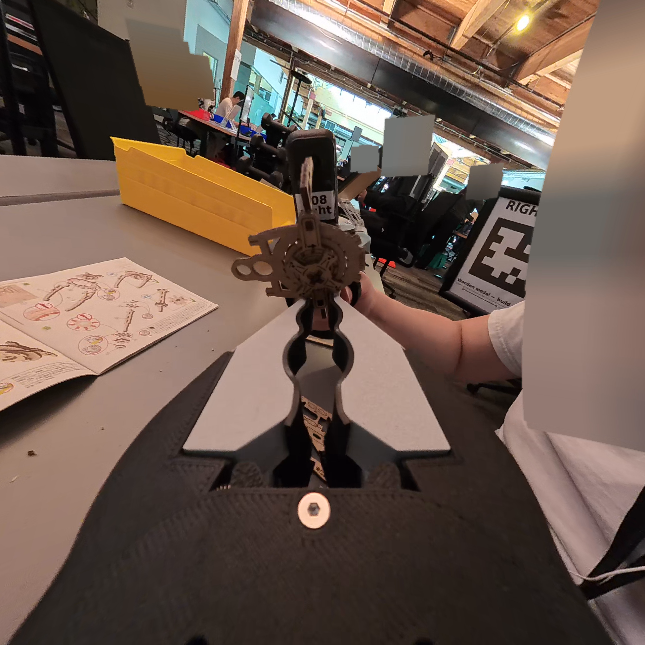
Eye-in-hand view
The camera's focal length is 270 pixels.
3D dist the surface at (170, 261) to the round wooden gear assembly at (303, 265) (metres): 0.34
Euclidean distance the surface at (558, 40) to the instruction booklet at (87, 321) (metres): 6.24
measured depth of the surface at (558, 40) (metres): 3.71
